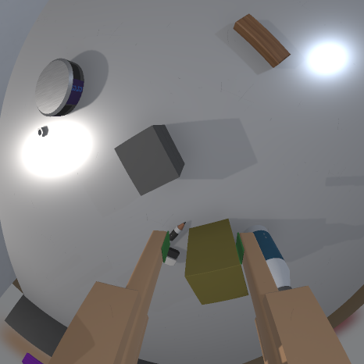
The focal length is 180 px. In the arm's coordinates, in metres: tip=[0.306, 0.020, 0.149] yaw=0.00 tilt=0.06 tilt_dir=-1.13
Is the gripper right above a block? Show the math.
Block: pixel (151, 158)
Where the gripper would land: (202, 181)
Offset right in the image ≈ -0.050 m
Offset up in the image ≈ 0.042 m
Image right, in the arm's axes = (cos(yaw), sin(yaw)) = (cos(0.00), sin(0.00)) = (1.000, 0.000)
Image up, in the arm's axes = (-sin(yaw), cos(yaw)) = (0.000, 1.000)
Move = offset right × image right + offset up × image up = -0.050 × (1.000, 0.000) + 0.042 × (0.000, 1.000) = (-0.050, 0.042) m
New position = tip + move = (0.306, 0.020) + (-0.050, 0.042) = (0.256, 0.062) m
Length of the move = √((-0.050)² + 0.042²) = 0.065 m
Lined up (within 0.02 m)? 0.065 ≥ 0.02, so no
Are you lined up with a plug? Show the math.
Plug: pixel (172, 256)
Where the gripper would land: (202, 181)
Offset right in the image ≈ -0.045 m
Offset up in the image ≈ -0.124 m
Image right, in the arm's axes = (cos(yaw), sin(yaw)) = (cos(0.00), sin(0.00)) = (1.000, 0.000)
Image up, in the arm's axes = (-sin(yaw), cos(yaw)) = (0.000, 1.000)
Move = offset right × image right + offset up × image up = -0.045 × (1.000, 0.000) + (-0.124) × (0.000, 1.000) = (-0.045, -0.124) m
New position = tip + move = (0.306, 0.020) + (-0.045, -0.124) = (0.261, -0.104) m
Length of the move = √((-0.045)² + (-0.124)²) = 0.132 m
Lined up (within 0.02 m)? 0.132 ≥ 0.02, so no
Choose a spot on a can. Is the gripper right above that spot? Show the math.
Can: pixel (59, 87)
Where the gripper would land: (202, 181)
Offset right in the image ≈ -0.192 m
Offset up in the image ≈ 0.136 m
Image right, in the arm's axes = (cos(yaw), sin(yaw)) = (cos(0.00), sin(0.00)) = (1.000, 0.000)
Image up, in the arm's axes = (-sin(yaw), cos(yaw)) = (0.000, 1.000)
Move = offset right × image right + offset up × image up = -0.192 × (1.000, 0.000) + 0.136 × (0.000, 1.000) = (-0.192, 0.136) m
New position = tip + move = (0.306, 0.020) + (-0.192, 0.136) = (0.114, 0.156) m
Length of the move = √((-0.192)² + 0.136²) = 0.235 m
Lined up (within 0.02 m)? 0.235 ≥ 0.02, so no
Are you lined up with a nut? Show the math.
Nut: pixel (41, 132)
Where the gripper would land: (202, 181)
Offset right in the image ≈ -0.266 m
Offset up in the image ≈ 0.080 m
Image right, in the arm's axes = (cos(yaw), sin(yaw)) = (cos(0.00), sin(0.00)) = (1.000, 0.000)
Image up, in the arm's axes = (-sin(yaw), cos(yaw)) = (0.000, 1.000)
Move = offset right × image right + offset up × image up = -0.266 × (1.000, 0.000) + 0.080 × (0.000, 1.000) = (-0.266, 0.080) m
New position = tip + move = (0.306, 0.020) + (-0.266, 0.080) = (0.040, 0.100) m
Length of the move = √((-0.266)² + 0.080²) = 0.278 m
Lined up (within 0.02 m)? 0.278 ≥ 0.02, so no
